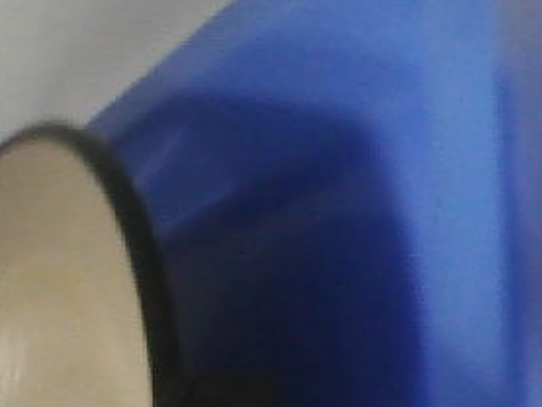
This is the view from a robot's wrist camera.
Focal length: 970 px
**Estimate the camera's range to point (380, 294). (in centimeters)**
20.3 centimetres

**Is point (515, 200) located more distant from the camera compared to point (292, 374)?**
No

**Quick check: how far is point (292, 374) from point (462, 2) in centimeters?**
9.8 centimetres

**Point (298, 259): more than 50 centimetres from the lens or not?**
No

**From where the camera stands, is point (380, 355) or point (462, 2) closer?**
Point (462, 2)

